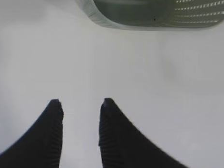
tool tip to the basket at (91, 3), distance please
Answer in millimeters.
About 117 mm
